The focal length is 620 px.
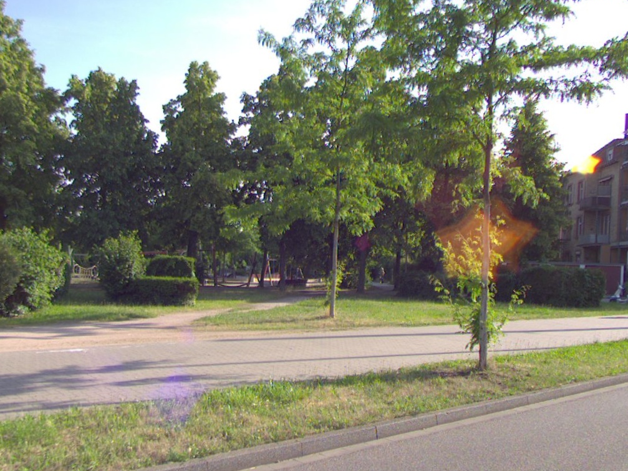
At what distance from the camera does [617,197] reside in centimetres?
6522

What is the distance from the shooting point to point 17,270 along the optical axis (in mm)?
14629

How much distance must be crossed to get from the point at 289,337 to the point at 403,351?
7.80 ft

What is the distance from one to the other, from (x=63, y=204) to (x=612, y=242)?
5413 cm

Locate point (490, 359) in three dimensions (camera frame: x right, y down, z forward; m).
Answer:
(2.67, 1.82, 9.53)

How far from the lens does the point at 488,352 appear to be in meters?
11.0

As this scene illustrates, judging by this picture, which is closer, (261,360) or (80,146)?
(261,360)

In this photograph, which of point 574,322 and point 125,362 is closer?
point 125,362

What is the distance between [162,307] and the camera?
1861 centimetres

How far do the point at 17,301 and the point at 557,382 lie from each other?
13.8m

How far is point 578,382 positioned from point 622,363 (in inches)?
97.5

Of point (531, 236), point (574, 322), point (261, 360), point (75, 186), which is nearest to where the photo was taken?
point (261, 360)

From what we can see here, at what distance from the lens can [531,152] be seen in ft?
124

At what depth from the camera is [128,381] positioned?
7.32m

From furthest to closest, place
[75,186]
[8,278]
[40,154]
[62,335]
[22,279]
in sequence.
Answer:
[40,154] > [75,186] > [22,279] > [8,278] > [62,335]

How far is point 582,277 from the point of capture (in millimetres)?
29897

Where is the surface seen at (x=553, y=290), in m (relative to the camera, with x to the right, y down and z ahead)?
(11.24, 2.52, 29.95)

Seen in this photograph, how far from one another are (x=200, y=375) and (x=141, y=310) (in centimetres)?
973

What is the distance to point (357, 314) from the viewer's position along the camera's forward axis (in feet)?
62.6

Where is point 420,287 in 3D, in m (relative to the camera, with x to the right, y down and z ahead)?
(5.44, 2.63, 32.19)

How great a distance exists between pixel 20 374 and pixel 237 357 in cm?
330

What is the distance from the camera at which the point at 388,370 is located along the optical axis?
890 centimetres

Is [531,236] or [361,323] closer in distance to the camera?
[361,323]
